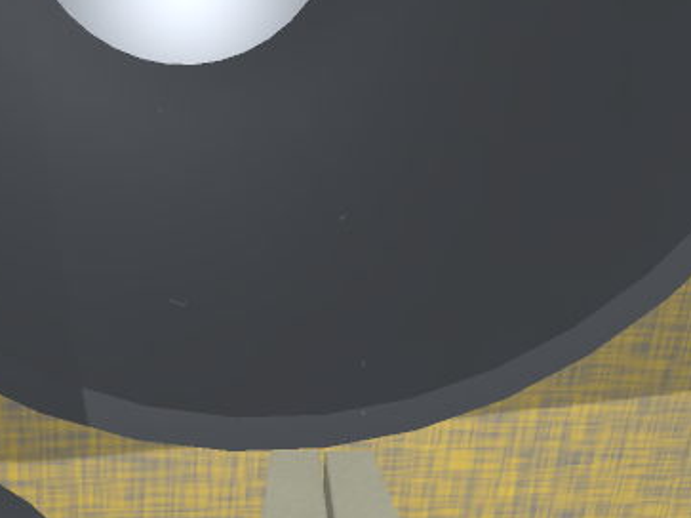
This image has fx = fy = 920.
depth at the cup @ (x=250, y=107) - 14 cm.
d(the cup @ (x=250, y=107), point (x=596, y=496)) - 14 cm.
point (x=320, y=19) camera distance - 15 cm.
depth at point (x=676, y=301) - 21 cm.
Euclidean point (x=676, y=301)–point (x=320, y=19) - 11 cm.
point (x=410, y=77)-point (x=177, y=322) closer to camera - Point (x=177, y=322).
